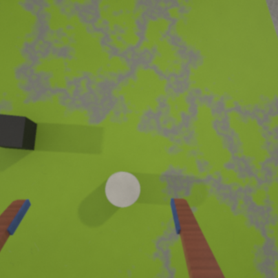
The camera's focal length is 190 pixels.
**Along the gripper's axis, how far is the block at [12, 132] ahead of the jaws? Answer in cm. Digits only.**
9.3

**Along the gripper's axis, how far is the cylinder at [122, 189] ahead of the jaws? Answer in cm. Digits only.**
6.8

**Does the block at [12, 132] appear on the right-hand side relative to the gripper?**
No

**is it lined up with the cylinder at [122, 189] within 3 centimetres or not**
No

